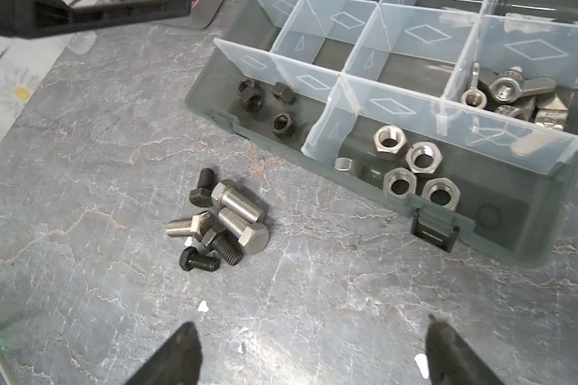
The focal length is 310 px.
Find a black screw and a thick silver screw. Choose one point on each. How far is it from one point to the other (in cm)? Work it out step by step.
Black screw: at (193, 260), depth ≈ 27.4 cm
Thick silver screw: at (229, 197), depth ≈ 27.6 cm
Offset in the image plane ≈ 6.1 cm
Depth offset = 27.6 - 27.4 = 0.2 cm
Distance = √(offset in the image plane² + depth offset²) = √(6.1² + 0.2²) = 6.1 cm
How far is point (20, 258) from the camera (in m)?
0.390
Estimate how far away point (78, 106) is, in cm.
46.3
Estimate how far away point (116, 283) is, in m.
0.315
